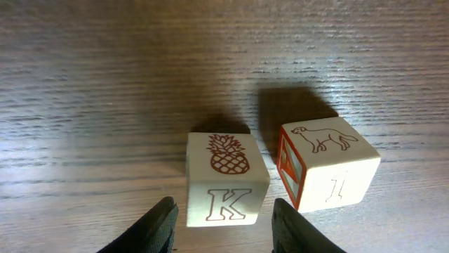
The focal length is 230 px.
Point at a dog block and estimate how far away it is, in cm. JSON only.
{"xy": [330, 165], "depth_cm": 8.6}
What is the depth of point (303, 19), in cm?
8.2
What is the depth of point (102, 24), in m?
0.075
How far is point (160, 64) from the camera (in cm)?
8.5
